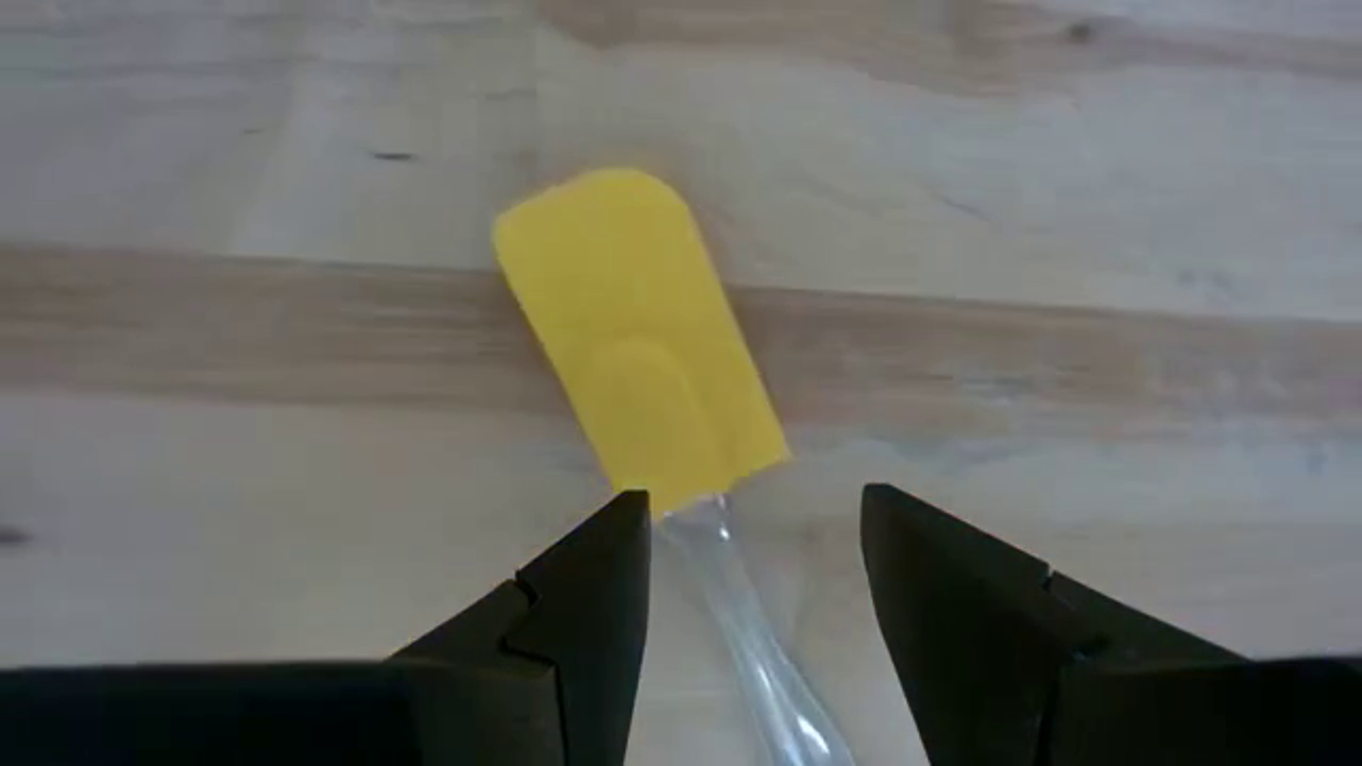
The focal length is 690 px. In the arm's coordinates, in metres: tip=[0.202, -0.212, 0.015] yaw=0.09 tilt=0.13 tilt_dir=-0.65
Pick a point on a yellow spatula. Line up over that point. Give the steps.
Yellow spatula: at (637, 337)
Spot straight below the gripper: (732, 450)
Offset right in the picture ~ -0.017 m
Offset up in the picture ~ 0.023 m
Picture right, in the arm's axes = (cos(yaw), sin(yaw)) = (cos(0.09), sin(0.09)) = (0.996, 0.090)
Picture up, in the arm's axes = (-sin(yaw), cos(yaw)) = (-0.090, 0.996)
Move = offset right * picture right + offset up * picture up = -0.017 * (0.996, 0.090) + 0.023 * (-0.090, 0.996) = (-0.019, 0.021) m
Target = tip + move = (0.202, -0.212) + (-0.019, 0.021) = (0.183, -0.191) m
Distance to move = sqrt((-0.019)**2 + 0.021**2) = 0.028 m
Already lined up (within 0.02 m)? 0.028 >= 0.02, so no
